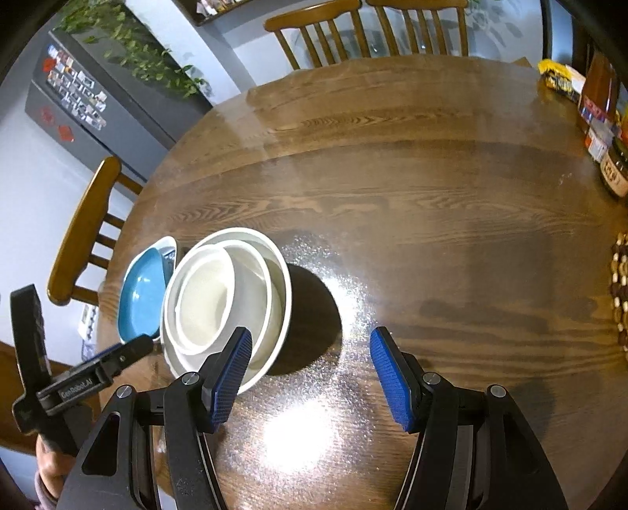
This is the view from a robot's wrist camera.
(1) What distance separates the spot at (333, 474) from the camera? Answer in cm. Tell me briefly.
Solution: Around 14.2 centimeters.
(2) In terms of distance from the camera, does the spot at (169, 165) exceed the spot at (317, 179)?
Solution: Yes
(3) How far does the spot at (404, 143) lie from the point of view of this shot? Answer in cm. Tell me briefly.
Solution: The spot at (404, 143) sits about 24.0 centimeters away.
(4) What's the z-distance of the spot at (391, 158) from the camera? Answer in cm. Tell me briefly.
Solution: It's roughly 23.7 centimeters from the lens.
